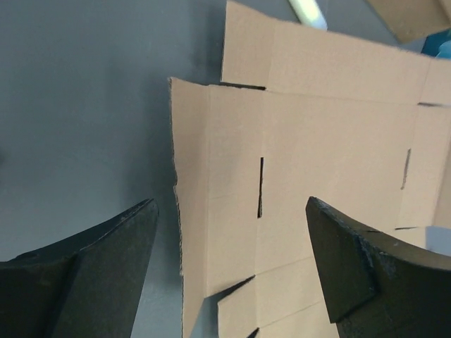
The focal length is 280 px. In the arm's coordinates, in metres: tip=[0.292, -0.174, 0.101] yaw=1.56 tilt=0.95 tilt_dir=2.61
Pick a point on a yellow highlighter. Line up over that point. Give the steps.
Yellow highlighter: pixel (307, 10)
Spot straight below the gripper: (169, 185)
Error right in the picture ≈ 0.138 m
Error up in the picture ≈ 0.165 m
Picture right, in the arm's axes = (cos(yaw), sin(yaw)) = (cos(1.56), sin(1.56)) = (0.011, 1.000)
Picture up, in the arm's axes = (-sin(yaw), cos(yaw)) = (-1.000, 0.011)
Move = error right × picture right + error up × picture up = 0.138 × (0.011, 1.000) + 0.165 × (-1.000, 0.011) = (-0.163, 0.140) m
Target = tip + move = (0.292, -0.174) + (-0.163, 0.140) = (0.129, -0.034) m
Distance to move = √((-0.163)² + 0.140²) = 0.215 m
Lined up before the move (within 0.02 m)? 0.215 ≥ 0.02, so no
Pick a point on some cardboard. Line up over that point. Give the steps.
Cardboard: pixel (337, 130)
Spot straight below the gripper: (169, 185)
Error right in the picture ≈ 0.192 m
Error up in the picture ≈ 0.049 m
Picture right, in the arm's axes = (cos(yaw), sin(yaw)) = (cos(1.56), sin(1.56)) = (0.011, 1.000)
Picture up, in the arm's axes = (-sin(yaw), cos(yaw)) = (-1.000, 0.011)
Move = error right × picture right + error up × picture up = 0.192 × (0.011, 1.000) + 0.049 × (-1.000, 0.011) = (-0.047, 0.193) m
Target = tip + move = (0.292, -0.174) + (-0.047, 0.193) = (0.245, 0.019) m
Distance to move = √((-0.047)² + 0.193²) = 0.199 m
Lined up before the move (within 0.02 m)? 0.199 ≥ 0.02, so no
